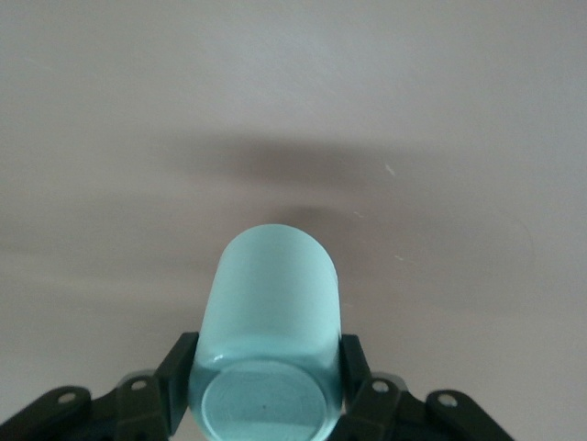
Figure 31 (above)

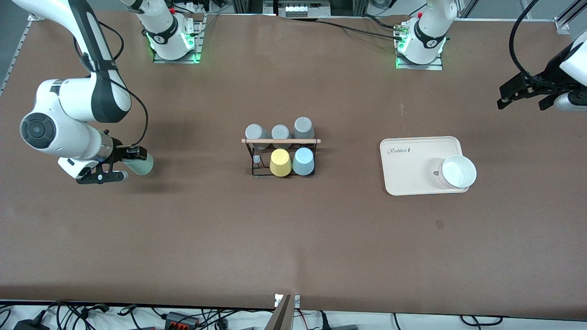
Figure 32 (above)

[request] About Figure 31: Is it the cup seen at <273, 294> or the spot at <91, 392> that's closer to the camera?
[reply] the cup seen at <273, 294>
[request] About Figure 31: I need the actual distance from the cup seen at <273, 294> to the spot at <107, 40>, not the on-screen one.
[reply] 25.4 centimetres
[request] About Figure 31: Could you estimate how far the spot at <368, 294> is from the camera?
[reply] 33.5 centimetres
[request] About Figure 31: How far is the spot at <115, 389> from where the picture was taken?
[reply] 11.7 centimetres
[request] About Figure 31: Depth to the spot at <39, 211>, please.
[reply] 31.4 centimetres
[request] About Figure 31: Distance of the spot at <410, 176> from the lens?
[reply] 30.1 centimetres
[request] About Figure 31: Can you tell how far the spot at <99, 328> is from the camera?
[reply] 35.0 centimetres
